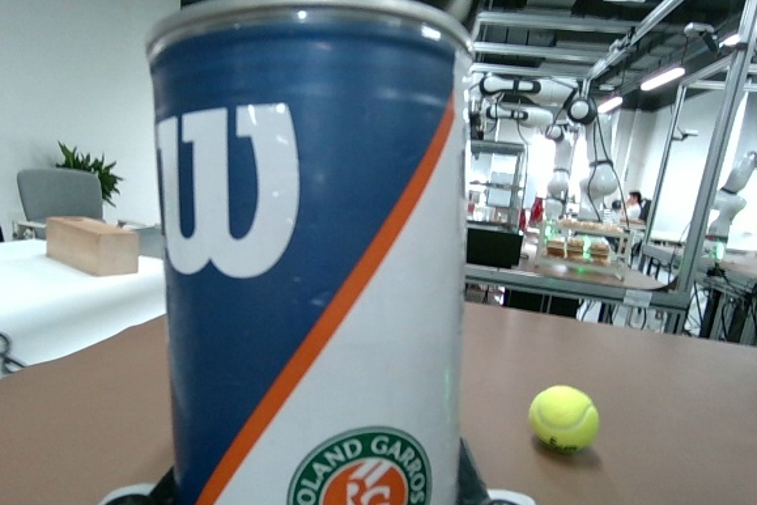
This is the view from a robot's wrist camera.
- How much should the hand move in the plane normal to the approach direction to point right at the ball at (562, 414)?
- right: 0.216 meters, then down: 0.104 meters
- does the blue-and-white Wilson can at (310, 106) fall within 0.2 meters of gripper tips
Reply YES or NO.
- YES
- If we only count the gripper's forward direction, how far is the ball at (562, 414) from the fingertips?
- 0.349 meters
